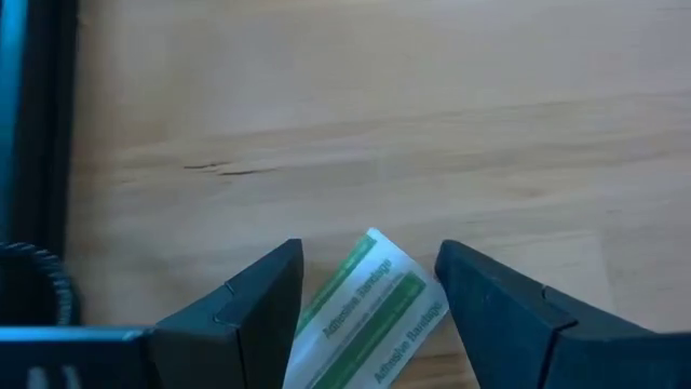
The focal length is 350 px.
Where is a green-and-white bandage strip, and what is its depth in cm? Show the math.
Location: (373, 313)
Endpoints: (315, 296), (402, 369)
Size in pixels = √((402 - 315)² + (369 - 296)²) = 114 px
Real size ≈ 3.3 cm
Depth = focal length · real size / size in pixels = 350 · 3.3 / 114 = 10.1 cm
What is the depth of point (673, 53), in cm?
11.8
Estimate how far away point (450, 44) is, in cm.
11.9
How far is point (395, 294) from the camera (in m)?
0.102
